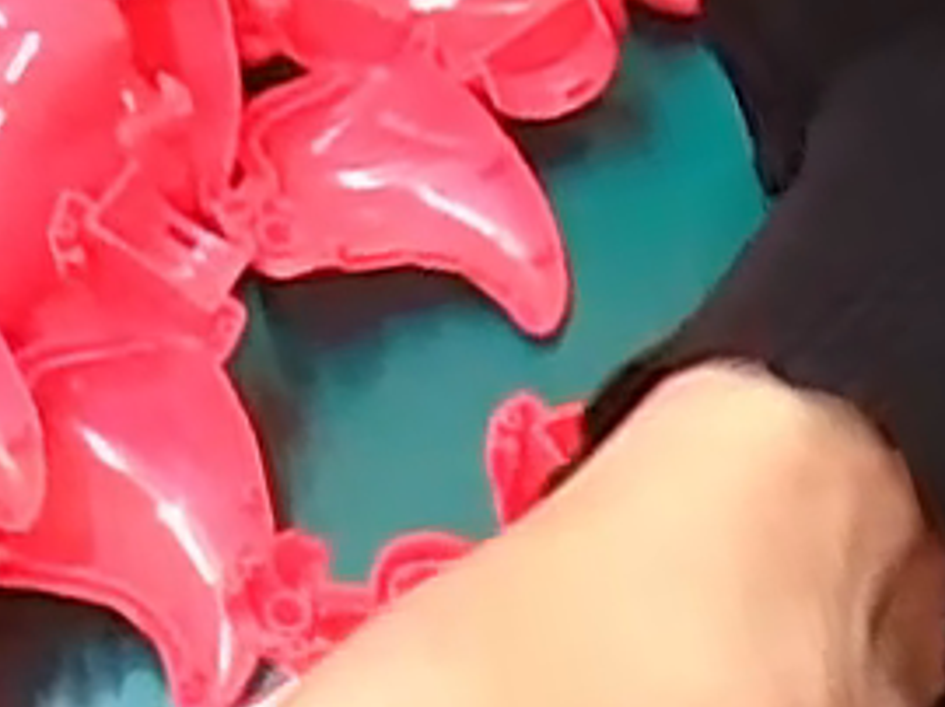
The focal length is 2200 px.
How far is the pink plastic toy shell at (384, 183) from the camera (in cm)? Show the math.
Edge pixels: (238, 208), (553, 208)
Physical size ~ 5.3 cm
Size in pixels = 553 - 238 = 315 px
Depth = focal length * physical size / size in pixels = 2200 * 5.3 / 315 = 37.0 cm
